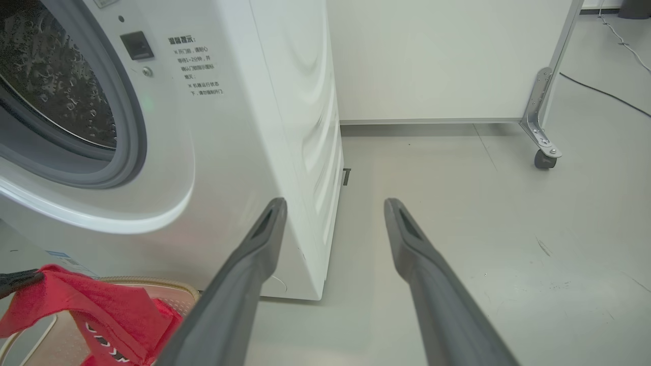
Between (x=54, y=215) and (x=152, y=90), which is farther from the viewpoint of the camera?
(x=54, y=215)

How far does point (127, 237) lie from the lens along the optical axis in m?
0.398

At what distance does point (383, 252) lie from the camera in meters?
0.574

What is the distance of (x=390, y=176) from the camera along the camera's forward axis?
766 mm

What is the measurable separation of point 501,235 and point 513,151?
36.5cm

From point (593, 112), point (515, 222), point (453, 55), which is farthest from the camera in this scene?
point (593, 112)

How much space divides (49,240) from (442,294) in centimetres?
69.2

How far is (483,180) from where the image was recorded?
27.50 inches

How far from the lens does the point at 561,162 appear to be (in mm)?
704

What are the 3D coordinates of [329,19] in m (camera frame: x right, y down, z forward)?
(0.018, -0.491, 0.673)

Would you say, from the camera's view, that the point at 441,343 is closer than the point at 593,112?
Yes

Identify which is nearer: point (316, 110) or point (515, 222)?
point (316, 110)

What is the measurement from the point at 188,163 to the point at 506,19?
31.85 inches

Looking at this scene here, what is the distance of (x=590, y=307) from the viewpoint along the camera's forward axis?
42.4 centimetres

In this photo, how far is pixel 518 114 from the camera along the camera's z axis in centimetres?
76.3

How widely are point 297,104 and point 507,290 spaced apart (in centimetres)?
51.8

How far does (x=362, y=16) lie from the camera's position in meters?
0.657

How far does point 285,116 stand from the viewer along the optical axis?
29.4cm

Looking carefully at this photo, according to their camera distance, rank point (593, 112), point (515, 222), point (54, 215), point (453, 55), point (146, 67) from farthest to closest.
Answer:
point (593, 112) → point (453, 55) → point (515, 222) → point (54, 215) → point (146, 67)

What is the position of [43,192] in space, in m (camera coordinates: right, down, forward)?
(-0.444, -0.010, 0.379)

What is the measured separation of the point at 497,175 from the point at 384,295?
505 mm

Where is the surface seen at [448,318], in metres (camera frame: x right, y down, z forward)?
(0.031, 0.030, 0.061)

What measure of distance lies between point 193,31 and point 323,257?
404mm
